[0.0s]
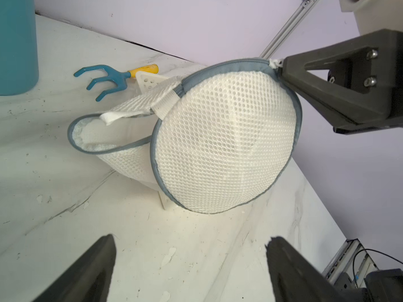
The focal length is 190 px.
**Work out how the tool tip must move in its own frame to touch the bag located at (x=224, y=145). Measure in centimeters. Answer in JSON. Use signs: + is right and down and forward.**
{"right_cm": 2.7, "down_cm": -0.5, "forward_cm": 9.0}

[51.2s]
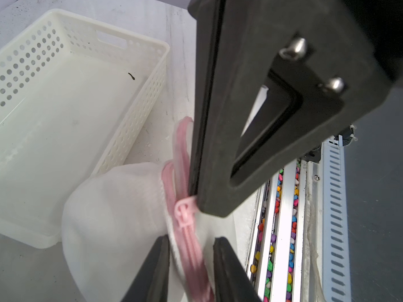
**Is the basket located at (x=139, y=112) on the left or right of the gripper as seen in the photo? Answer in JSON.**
{"value": "left"}

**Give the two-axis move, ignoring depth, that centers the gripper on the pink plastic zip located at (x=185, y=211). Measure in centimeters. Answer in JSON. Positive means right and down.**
{"right_cm": -0.4, "down_cm": -2.4}

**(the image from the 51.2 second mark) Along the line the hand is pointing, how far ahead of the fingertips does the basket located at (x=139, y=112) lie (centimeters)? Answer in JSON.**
{"value_cm": 24.5}

